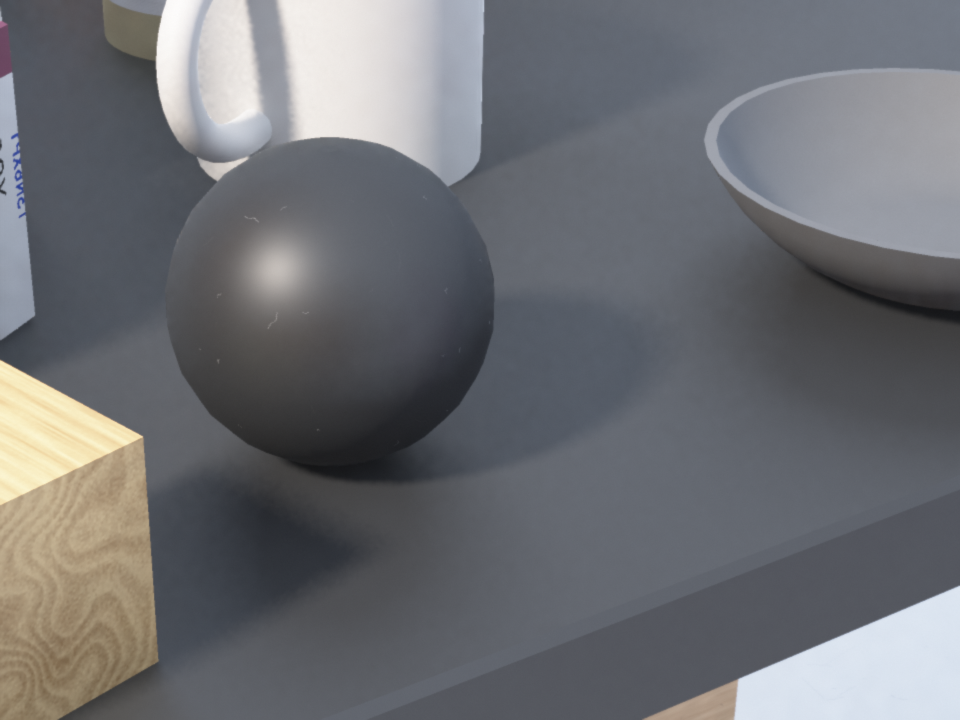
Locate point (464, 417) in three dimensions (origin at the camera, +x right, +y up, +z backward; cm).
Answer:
(-0.3, -1.2, -43.7)

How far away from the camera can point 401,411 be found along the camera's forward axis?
0.39 m

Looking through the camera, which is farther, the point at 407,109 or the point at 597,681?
the point at 407,109

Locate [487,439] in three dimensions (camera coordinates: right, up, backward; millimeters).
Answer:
(2, -17, -429)

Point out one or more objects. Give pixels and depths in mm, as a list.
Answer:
- ball (330,301): 377 mm

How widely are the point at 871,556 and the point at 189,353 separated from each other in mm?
144

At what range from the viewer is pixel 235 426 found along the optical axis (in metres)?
0.40

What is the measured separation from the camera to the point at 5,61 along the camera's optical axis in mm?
442

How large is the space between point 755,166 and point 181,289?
0.614 feet

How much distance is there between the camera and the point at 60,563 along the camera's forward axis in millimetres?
332

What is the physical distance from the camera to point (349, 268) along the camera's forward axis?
14.89 inches

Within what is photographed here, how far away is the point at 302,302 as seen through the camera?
37.7 centimetres

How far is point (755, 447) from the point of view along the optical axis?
42.8 cm

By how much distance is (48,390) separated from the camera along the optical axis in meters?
0.35

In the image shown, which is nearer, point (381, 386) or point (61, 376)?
point (381, 386)

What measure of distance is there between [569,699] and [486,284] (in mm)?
84

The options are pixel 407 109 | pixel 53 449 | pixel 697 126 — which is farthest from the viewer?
pixel 697 126

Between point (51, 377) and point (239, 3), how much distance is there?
0.12 metres
